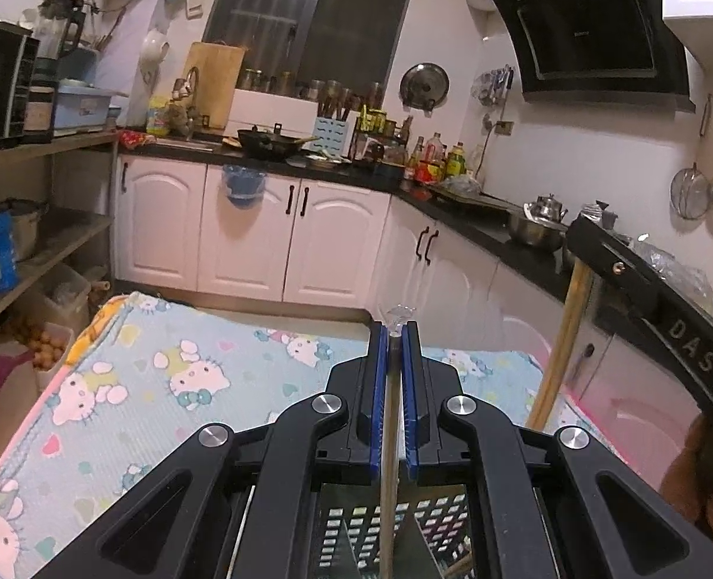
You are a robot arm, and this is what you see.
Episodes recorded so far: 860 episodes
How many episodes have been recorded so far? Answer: So far, 860 episodes have been recorded.
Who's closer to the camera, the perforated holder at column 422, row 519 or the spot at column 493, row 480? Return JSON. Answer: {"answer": "spot at column 493, row 480"}
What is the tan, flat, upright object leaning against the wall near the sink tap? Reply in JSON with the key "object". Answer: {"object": "cutting board"}
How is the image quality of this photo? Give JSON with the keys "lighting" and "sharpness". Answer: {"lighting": "indoor, moderately lit", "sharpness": "somewhat soft and grainy"}
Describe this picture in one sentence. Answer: A black gripper holds a thin stick upright over a table with a pale blue cartoon-print cloth, in a kitchen with white cabinets and a dark countertop.
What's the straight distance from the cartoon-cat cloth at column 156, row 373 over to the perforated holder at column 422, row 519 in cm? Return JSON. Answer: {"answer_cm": 36.6}
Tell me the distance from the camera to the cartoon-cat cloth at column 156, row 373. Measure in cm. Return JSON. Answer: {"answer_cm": 41.7}
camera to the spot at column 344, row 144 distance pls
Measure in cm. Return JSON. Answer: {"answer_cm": 191.6}
